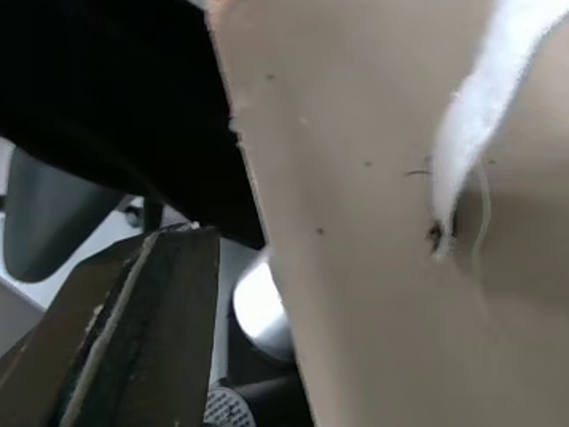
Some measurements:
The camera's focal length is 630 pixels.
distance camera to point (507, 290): 131 millimetres.
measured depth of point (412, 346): 145 millimetres.
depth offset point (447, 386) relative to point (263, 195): -70 millimetres.
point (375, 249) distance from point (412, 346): 29 millimetres.
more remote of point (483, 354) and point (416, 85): Point (416, 85).
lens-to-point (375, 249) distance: 162 millimetres.
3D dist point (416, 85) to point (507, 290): 67 millimetres.
